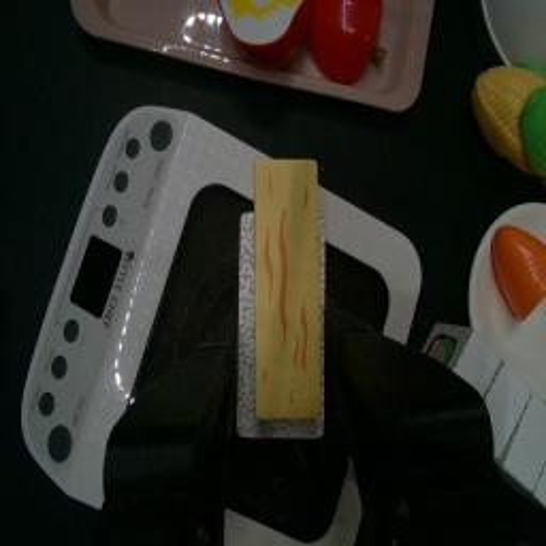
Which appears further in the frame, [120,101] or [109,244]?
[120,101]

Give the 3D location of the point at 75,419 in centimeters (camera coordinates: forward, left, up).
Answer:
(16.0, 9.6, -5.2)

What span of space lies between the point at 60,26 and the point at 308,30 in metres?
0.15

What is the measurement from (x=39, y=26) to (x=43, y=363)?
14.7 cm

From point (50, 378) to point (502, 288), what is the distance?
25.8 cm

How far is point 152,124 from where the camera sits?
166 mm

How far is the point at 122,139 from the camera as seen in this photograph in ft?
0.55

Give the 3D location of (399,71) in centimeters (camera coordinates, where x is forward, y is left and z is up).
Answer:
(20.6, -7.8, 9.5)

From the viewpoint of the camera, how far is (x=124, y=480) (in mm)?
70

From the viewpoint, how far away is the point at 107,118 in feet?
0.64

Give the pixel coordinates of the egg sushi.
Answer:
(284, 288)

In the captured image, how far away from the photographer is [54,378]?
6.33 inches

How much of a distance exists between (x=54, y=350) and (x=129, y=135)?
0.09 m

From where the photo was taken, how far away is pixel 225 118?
203mm

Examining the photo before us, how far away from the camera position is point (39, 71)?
19.3 centimetres

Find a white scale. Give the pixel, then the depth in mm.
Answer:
[129, 237], 163 mm

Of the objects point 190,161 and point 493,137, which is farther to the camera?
point 493,137

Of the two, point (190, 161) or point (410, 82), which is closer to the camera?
point (190, 161)

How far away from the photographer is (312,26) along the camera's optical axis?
0.19m
